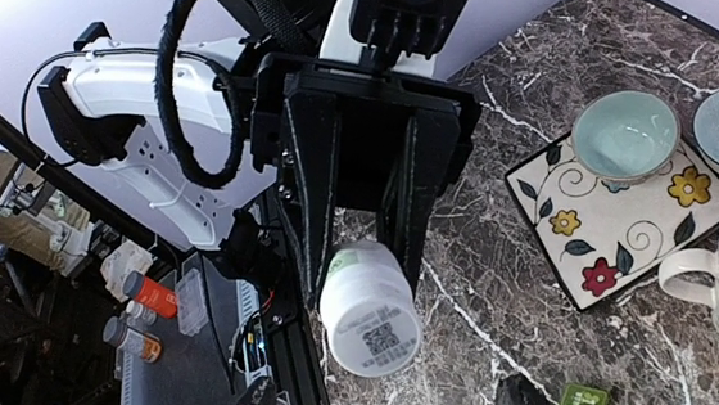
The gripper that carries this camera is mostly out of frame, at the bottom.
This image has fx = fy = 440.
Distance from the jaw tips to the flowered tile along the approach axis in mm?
~300 millimetres
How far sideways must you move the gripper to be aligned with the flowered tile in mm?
229 millimetres right
